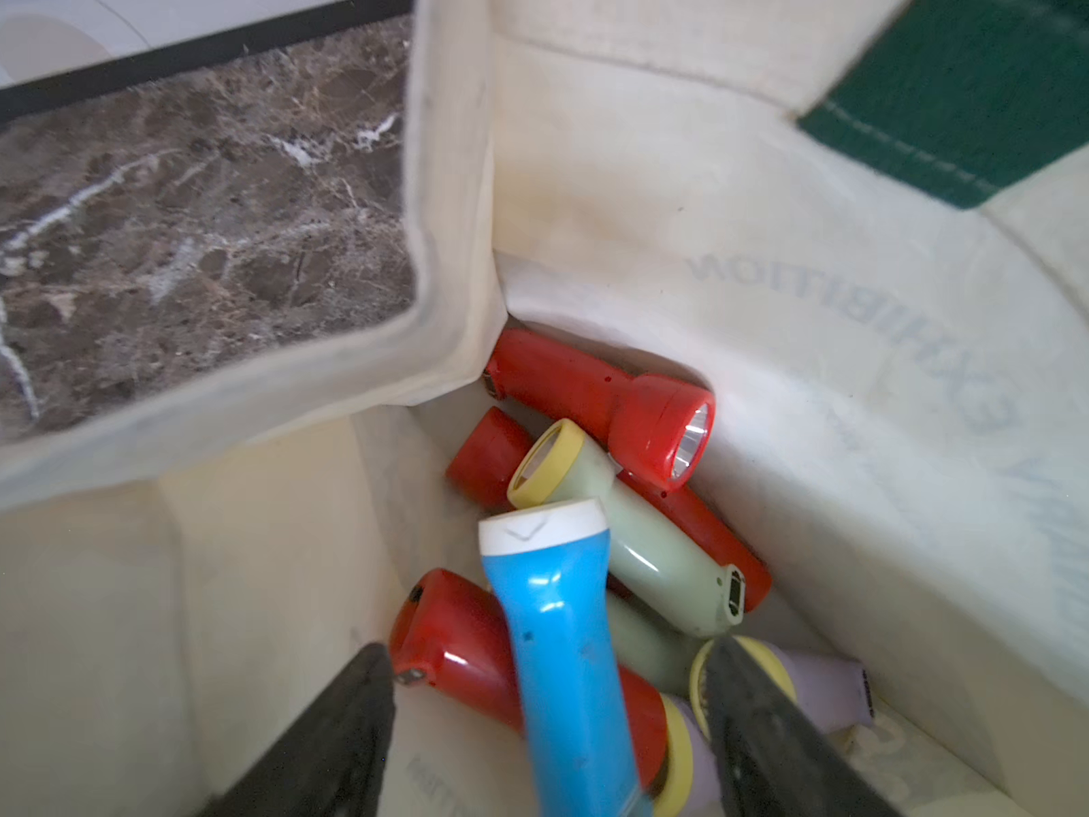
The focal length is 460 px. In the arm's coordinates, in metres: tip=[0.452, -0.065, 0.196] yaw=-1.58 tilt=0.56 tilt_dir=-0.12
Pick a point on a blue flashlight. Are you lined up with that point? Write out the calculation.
Blue flashlight: at (544, 546)
Where the gripper would land: (538, 582)
Gap right in the picture ≈ 0.002 m
Gap up in the picture ≈ 0.011 m
Picture right, in the arm's axes = (cos(yaw), sin(yaw)) = (cos(-1.58), sin(-1.58)) = (-0.009, -1.000)
Picture up, in the arm's axes = (-sin(yaw), cos(yaw)) = (1.000, -0.009)
Move = gap right · picture right + gap up · picture up = 0.002 · (-0.009, -1.000) + 0.011 · (1.000, -0.009) = (0.011, -0.002) m
New position = tip + move = (0.452, -0.065) + (0.011, -0.002) = (0.463, -0.067) m
Length of the move = √(0.011² + (-0.002)²) = 0.011 m
Lined up (within 0.02 m)? 0.011 < 0.02, so yes
